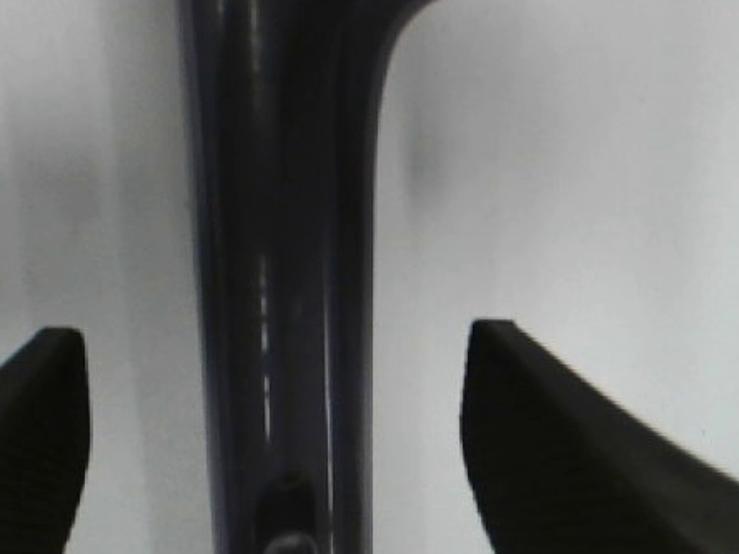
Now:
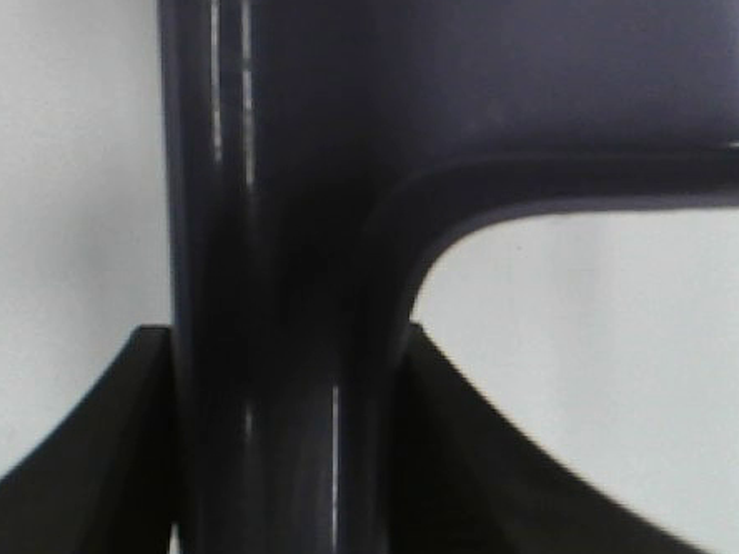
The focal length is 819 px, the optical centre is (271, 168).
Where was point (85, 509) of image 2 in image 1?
on the gripper
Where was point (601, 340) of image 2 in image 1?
[730, 221]
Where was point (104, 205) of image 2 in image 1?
[88, 38]
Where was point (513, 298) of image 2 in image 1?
[625, 168]
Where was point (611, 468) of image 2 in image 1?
[723, 375]
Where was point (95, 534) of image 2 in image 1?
on the gripper
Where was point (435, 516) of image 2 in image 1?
on the gripper
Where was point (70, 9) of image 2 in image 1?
out of view
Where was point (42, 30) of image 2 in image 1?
out of view
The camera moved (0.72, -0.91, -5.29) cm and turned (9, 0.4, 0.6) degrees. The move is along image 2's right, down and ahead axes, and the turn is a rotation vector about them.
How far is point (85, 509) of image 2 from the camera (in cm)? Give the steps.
In image 1: it moves with the camera, so can't triangulate
Depth ≈ 7.3 cm
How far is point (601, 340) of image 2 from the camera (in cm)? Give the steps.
In image 1: (730, 221)
Lens distortion: small
With the camera's turn undone = (730, 221) rotated by (-9, -0.4, -0.6) degrees = (734, 347)
Parallax in x = 734 - 601 = 133 px
Pixels from centre = 734 - 271 = 463 px
Depth = (focal length · move right - pixels from centre · move ahead) / parallax = (819 · 0.72 - 463 · (-5.29)) / 133 = (589.68 - (-2449.27)) / 133 = 3038.95 / 133 = 22.8 cm
